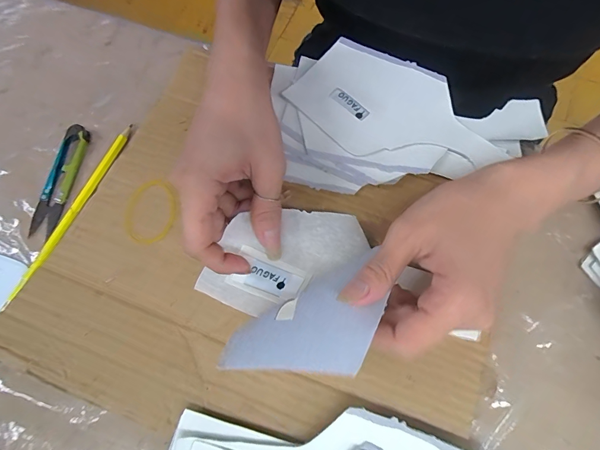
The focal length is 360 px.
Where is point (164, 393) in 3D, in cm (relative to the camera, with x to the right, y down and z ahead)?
(-8.8, 10.9, 23.5)

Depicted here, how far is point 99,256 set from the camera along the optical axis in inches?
10.69

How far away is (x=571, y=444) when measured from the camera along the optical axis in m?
0.226

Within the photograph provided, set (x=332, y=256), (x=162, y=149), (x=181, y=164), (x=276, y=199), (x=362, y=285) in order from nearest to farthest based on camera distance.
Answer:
1. (x=362, y=285)
2. (x=181, y=164)
3. (x=276, y=199)
4. (x=332, y=256)
5. (x=162, y=149)

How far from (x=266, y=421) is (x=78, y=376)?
0.124 metres

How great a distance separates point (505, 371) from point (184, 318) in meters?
0.218

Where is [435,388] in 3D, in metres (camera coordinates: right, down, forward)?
(0.088, 0.106, 0.236)

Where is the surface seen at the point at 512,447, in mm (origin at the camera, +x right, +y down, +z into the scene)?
(132, 138, 227)

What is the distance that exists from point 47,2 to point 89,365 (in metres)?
0.349

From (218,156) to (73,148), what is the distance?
16.5 cm

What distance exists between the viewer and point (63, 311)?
0.826 feet

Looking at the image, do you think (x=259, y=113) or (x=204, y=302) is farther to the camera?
(x=204, y=302)

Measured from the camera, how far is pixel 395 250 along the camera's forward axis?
0.203m

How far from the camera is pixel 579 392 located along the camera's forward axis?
0.237 metres

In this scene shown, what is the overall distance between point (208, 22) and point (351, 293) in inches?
57.05

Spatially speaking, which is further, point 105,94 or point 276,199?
point 105,94

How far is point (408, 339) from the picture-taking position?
0.600 feet

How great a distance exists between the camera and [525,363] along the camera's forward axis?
0.797 feet

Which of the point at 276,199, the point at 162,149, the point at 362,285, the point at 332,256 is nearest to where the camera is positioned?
the point at 362,285

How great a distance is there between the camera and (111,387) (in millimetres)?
234

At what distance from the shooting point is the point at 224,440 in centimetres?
22.0

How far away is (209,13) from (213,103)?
4.617 feet
